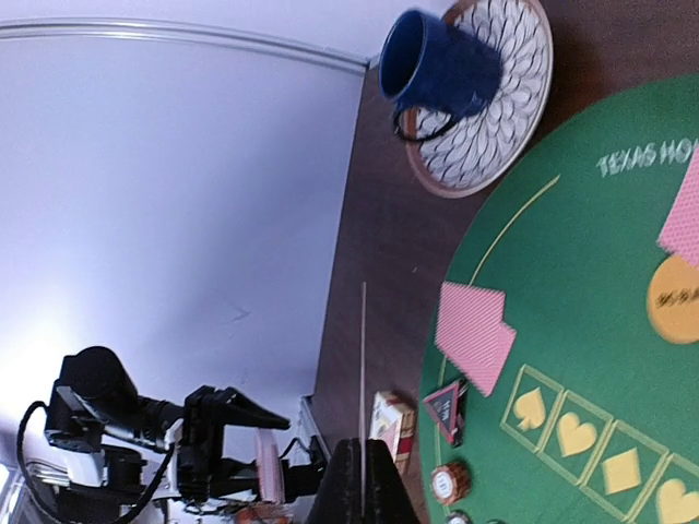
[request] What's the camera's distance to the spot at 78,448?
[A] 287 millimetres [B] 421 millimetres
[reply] [A] 287 millimetres
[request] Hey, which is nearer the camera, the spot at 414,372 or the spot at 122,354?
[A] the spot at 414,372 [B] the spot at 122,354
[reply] [A] the spot at 414,372
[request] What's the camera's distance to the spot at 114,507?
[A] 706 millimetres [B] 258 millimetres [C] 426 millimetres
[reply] [A] 706 millimetres
